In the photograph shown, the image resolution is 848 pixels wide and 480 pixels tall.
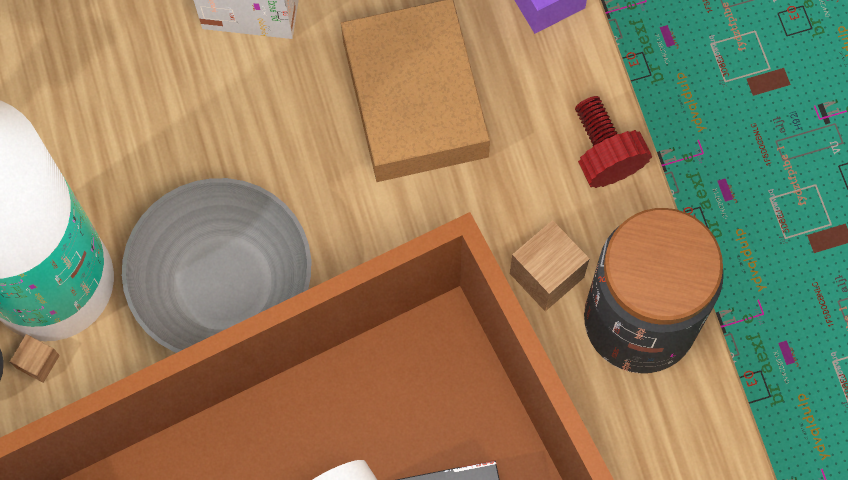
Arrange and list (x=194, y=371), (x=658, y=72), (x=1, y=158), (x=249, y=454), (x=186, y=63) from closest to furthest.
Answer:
(x=1, y=158) < (x=194, y=371) < (x=249, y=454) < (x=186, y=63) < (x=658, y=72)

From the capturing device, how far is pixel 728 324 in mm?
1939

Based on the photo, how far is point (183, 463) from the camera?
1208 millimetres

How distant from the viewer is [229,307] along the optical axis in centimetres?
123.8

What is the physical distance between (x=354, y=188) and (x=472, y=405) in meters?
0.176

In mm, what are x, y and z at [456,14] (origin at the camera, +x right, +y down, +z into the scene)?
(23, -159, 1268)

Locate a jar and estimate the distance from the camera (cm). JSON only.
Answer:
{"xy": [653, 290], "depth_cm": 110.1}

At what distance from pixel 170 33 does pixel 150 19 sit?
0.019 meters

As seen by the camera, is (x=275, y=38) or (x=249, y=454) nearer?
(x=249, y=454)

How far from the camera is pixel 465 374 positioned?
1.224 meters

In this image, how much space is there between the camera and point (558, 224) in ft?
4.130

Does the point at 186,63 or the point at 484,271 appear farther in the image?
the point at 186,63

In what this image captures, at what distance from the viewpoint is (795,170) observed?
1990mm

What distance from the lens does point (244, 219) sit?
1.247 m

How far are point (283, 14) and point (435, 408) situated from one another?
11.62 inches

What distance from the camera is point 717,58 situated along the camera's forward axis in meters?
2.031

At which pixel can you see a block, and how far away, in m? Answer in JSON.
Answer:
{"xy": [548, 265], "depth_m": 1.202}

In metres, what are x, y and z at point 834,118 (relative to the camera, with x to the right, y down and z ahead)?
(0.458, -0.135, 2.008)

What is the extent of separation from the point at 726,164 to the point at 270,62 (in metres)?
0.828
